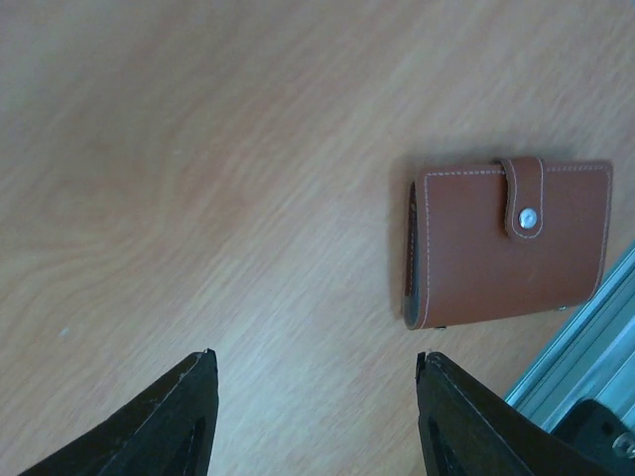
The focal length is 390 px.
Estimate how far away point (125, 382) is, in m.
0.171
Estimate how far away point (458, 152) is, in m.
0.192
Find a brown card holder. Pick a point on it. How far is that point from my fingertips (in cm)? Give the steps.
Where the fingertips would meet: at (317, 373), depth ≈ 9.5 cm
Brown card holder: at (508, 235), depth ≈ 18.3 cm
Forward = object depth − fingertip depth = 18.3 − 9.5 = 8.8 cm
Right of the fingertips ≈ 9.1 cm
Down from the fingertips ≈ -3.4 cm
Straight-line distance = √(forward² + right² + down²) = √(8.8² + 9.1² + (-3.4)²) = 13.1 cm
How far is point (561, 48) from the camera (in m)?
0.197
